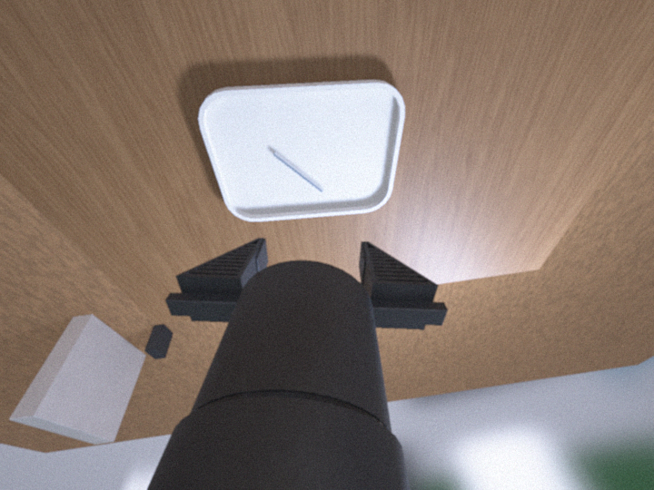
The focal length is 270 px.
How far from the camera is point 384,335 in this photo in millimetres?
2595

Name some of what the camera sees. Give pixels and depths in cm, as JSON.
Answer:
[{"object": "tray", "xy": [310, 137], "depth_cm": 29.1}]

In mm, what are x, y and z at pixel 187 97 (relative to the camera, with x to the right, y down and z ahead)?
(-130, -138, 256)

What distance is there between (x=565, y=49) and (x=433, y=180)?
16.4cm

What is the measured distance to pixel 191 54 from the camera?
0.234m

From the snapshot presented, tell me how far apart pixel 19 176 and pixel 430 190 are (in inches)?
18.37

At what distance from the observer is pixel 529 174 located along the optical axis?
1.180ft

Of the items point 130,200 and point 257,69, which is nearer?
point 257,69

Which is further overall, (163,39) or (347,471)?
(163,39)

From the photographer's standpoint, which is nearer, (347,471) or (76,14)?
(347,471)

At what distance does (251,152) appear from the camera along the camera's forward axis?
0.296 m

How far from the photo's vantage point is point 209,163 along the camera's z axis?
303mm

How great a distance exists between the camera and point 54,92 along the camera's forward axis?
0.793 ft

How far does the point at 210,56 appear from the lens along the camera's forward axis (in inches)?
9.30

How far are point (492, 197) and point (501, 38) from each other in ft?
0.630

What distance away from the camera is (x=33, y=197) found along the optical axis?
0.308 m

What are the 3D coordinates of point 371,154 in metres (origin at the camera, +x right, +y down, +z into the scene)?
(0.051, -0.103, 0.313)

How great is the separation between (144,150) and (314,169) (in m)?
0.179
